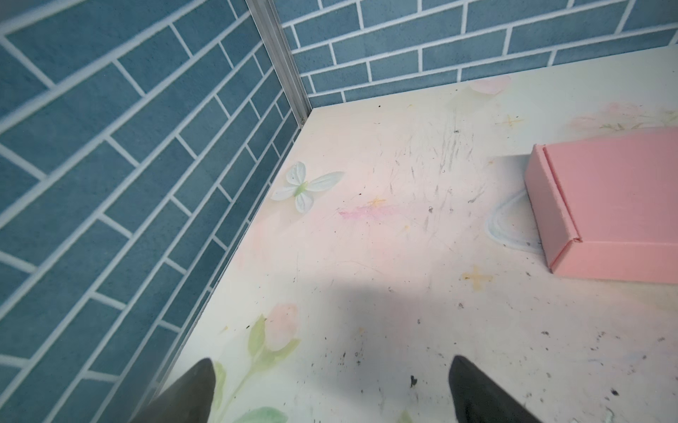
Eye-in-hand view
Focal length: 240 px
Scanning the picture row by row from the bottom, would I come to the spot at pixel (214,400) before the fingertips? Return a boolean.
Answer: True.
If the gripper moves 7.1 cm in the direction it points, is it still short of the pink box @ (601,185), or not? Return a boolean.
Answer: True
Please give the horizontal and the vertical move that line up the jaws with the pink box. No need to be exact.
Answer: Right: 21 cm, up: 4 cm.
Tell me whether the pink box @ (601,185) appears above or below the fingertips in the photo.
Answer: Above.
